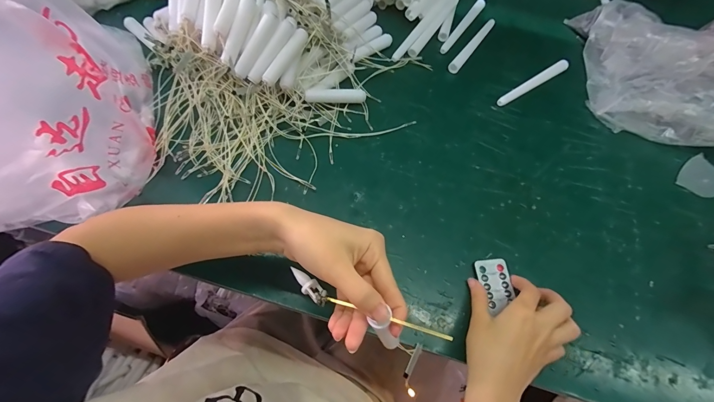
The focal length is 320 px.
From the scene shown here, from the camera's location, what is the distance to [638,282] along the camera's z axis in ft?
1.28

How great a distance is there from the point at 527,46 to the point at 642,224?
33.7cm

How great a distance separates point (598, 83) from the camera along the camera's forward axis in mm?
530

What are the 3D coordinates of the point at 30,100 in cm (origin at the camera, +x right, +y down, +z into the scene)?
(-35.3, -10.9, 34.4)

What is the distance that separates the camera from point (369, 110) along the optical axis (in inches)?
18.73

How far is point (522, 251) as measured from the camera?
1.306ft

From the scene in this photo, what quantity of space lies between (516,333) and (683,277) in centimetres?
29.4

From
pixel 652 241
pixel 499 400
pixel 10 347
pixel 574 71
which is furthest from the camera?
pixel 574 71

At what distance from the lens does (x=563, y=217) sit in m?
0.42

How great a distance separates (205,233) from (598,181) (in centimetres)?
50.7

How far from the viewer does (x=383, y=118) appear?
47.3 cm

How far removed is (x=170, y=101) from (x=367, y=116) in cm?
27.3

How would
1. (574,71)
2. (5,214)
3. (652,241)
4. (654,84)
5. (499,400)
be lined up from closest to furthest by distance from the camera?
(499,400), (5,214), (652,241), (654,84), (574,71)

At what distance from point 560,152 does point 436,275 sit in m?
0.28

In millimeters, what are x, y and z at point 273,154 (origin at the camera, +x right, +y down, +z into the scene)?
(-113, -63, 433)

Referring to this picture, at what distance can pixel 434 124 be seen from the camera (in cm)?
47.5

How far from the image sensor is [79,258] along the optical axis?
26.7 cm

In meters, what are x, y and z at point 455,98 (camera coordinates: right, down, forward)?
(0.154, -0.161, 0.501)

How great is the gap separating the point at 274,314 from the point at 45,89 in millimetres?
484

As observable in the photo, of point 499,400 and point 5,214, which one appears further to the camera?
point 5,214

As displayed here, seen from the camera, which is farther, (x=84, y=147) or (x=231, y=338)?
(x=231, y=338)

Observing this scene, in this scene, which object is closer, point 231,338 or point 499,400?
point 499,400

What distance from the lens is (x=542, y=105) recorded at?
511 mm
